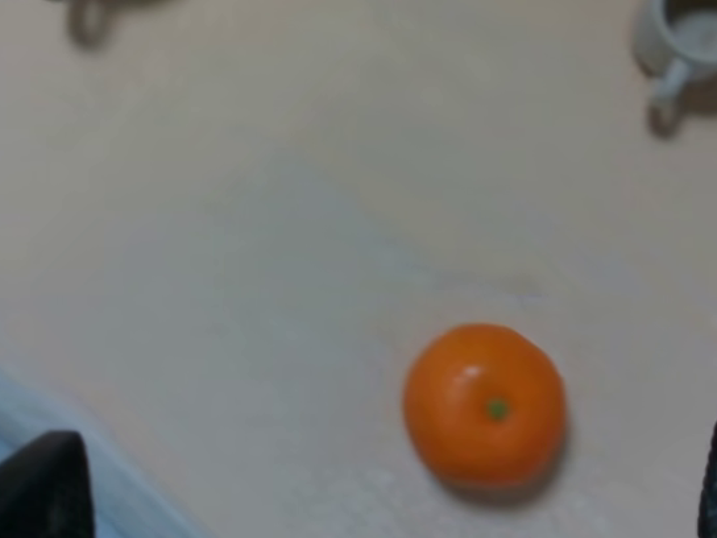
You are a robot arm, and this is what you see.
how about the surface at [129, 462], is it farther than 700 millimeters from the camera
nope

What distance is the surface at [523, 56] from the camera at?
41.7 centimeters

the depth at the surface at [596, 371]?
40.5 centimeters

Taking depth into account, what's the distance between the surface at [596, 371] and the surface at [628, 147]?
11.6 centimeters

